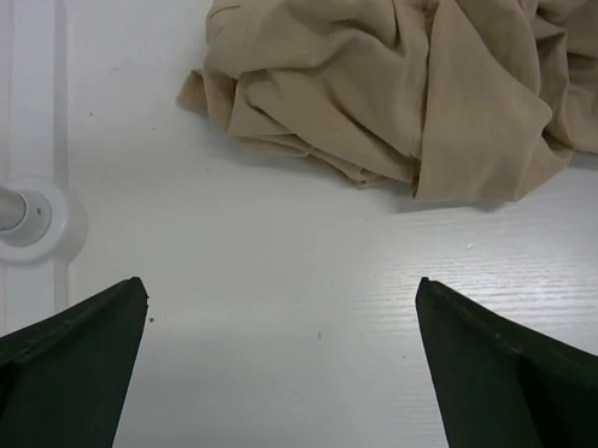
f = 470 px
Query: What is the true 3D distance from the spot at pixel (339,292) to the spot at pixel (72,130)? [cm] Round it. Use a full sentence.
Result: From the spot at pixel (339,292) to the spot at pixel (72,130) it is 22 cm.
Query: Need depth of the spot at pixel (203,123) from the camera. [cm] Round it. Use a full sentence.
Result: The camera sees the spot at pixel (203,123) at a depth of 33 cm.
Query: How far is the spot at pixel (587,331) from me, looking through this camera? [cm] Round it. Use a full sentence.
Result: Relative to the camera, the spot at pixel (587,331) sits at a depth of 29 cm.
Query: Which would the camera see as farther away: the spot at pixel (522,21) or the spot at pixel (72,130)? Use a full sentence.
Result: Comparing how far the spot at pixel (522,21) and the spot at pixel (72,130) are from the camera, the farther is the spot at pixel (72,130).
